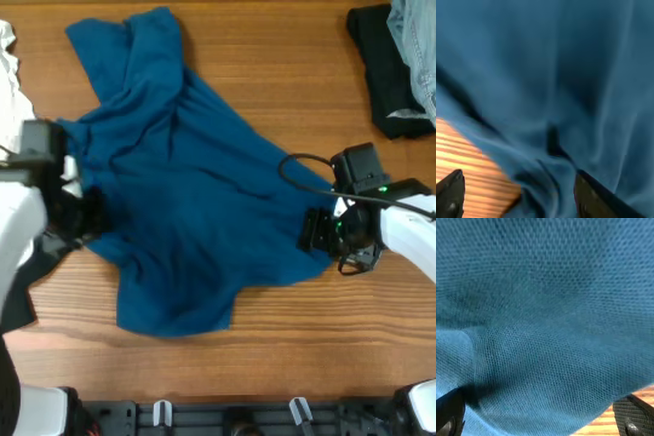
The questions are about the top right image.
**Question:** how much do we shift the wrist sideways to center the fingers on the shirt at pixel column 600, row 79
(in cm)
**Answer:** Relative to the jaws, the side-to-side position of the shirt at pixel column 600, row 79 is 6.1 cm right.

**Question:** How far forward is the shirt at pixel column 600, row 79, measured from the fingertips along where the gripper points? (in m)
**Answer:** Moving straight along its axis, the tool tip reaches the level of the shirt at pixel column 600, row 79 after 0.073 m.

